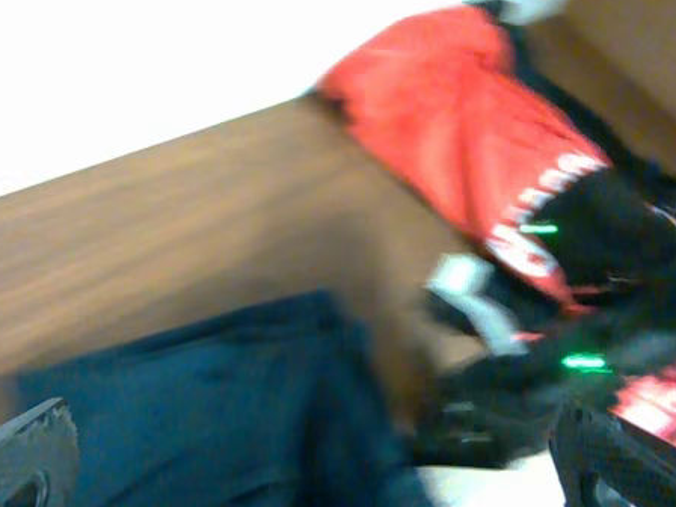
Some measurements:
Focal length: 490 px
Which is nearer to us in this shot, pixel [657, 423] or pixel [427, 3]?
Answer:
pixel [657, 423]
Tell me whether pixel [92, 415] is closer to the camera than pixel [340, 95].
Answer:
yep
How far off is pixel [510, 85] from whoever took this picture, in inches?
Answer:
21.6 inches
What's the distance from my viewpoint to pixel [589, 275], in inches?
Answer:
12.1 inches
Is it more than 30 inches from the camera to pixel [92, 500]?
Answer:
nope
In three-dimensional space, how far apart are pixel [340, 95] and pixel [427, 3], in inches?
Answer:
5.6 inches
